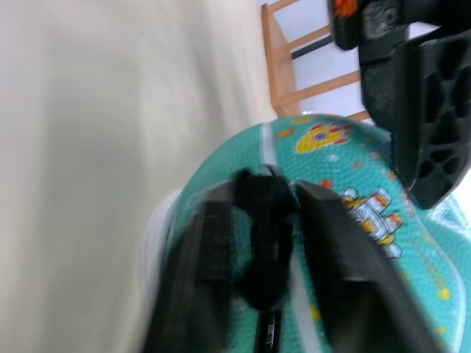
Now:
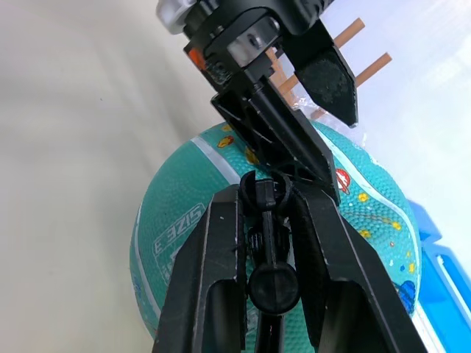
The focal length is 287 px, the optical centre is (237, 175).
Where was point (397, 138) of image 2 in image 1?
hidden
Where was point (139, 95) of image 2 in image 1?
[178, 37]
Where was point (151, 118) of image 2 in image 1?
[184, 67]
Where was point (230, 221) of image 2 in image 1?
on the gripper
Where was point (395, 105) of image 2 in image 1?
hidden
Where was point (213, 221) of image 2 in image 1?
on the gripper
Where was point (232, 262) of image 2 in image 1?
on the gripper
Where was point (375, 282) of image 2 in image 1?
on the gripper
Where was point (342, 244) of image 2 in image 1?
on the gripper
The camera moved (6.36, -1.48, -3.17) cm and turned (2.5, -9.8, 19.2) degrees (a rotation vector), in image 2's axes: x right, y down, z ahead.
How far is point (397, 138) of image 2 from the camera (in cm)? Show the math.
Same point in image 1: hidden, so can't triangulate
Estimated depth: about 64.7 cm
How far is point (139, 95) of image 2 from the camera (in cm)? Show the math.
Same point in image 1: (178, 37)
Lens distortion: small
Corrected for the turn = (178, 37) rotated by (-2.5, 9.8, -19.2) degrees = (190, 74)
Disparity in x = 190 - 139 = 51 px
Pixels from centre = 190 - 237 = -47 px
Depth = (focal length * move right - pixels from centre * move ahead) / disparity = (287 * 6.36 - (-47) * (-3.17)) / 51 = (1825.32 - 148.99) / 51 = 1676.33 / 51 = 32.9 cm
